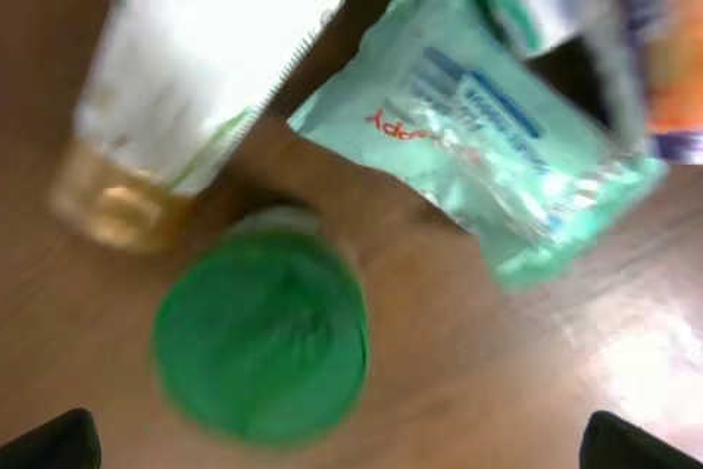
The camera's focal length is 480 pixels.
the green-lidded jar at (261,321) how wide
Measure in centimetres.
Maybe 6.5cm.
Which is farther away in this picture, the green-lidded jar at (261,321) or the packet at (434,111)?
My answer is the packet.
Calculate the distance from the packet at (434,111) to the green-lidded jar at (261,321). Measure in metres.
approx 0.093m
